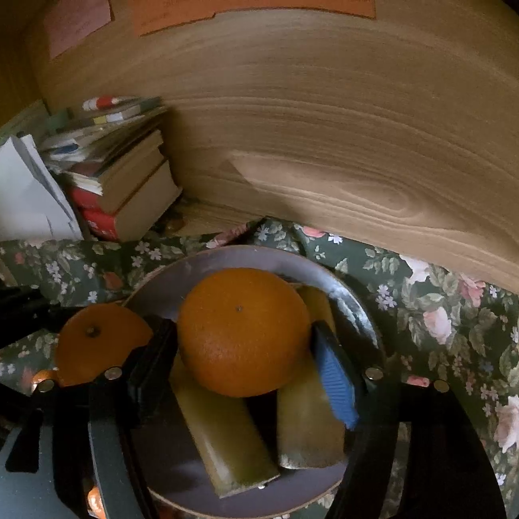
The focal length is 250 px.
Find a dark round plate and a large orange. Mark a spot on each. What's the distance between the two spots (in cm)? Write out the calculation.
Dark round plate: pixel (172, 465), depth ≈ 11.2 cm
Large orange: pixel (243, 321), depth ≈ 9.4 cm
Offset across the image ≈ 11.2 cm
Depth offset = 11.2 - 9.4 = 1.8 cm
Total distance = sqrt(offset across the image^2 + depth offset^2) = sqrt(11.2^2 + 1.8^2) = 11.3 cm
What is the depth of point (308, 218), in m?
0.24
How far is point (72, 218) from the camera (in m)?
0.22
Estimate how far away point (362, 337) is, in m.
0.14
